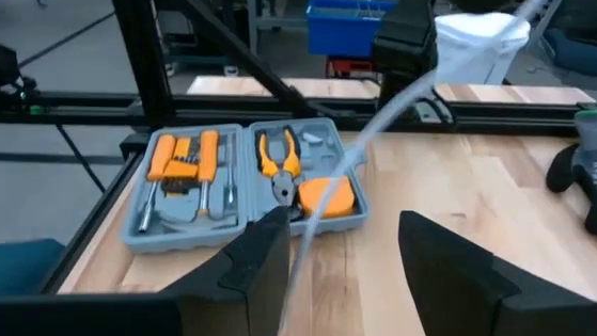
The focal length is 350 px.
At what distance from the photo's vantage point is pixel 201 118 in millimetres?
517

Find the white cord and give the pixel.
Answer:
[398,98]

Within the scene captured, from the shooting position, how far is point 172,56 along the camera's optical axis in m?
2.330

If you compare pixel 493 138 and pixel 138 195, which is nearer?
pixel 138 195

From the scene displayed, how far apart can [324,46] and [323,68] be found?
545mm

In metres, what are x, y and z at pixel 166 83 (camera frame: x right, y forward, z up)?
(-0.186, 0.494, 0.119)

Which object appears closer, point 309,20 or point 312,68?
point 309,20

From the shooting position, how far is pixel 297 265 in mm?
333

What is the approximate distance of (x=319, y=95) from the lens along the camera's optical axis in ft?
1.970

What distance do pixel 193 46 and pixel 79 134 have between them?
3.062 feet

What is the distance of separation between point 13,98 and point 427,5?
1.979ft

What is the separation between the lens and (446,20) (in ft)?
4.855

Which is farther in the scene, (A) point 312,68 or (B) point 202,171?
(A) point 312,68

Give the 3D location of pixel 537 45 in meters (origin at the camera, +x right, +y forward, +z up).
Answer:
(1.275, 1.760, 0.655)

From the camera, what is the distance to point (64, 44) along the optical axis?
2773 mm

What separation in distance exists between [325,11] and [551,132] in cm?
154.4

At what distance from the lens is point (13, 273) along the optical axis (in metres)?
0.436

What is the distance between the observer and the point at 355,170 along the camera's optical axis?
1.470 feet
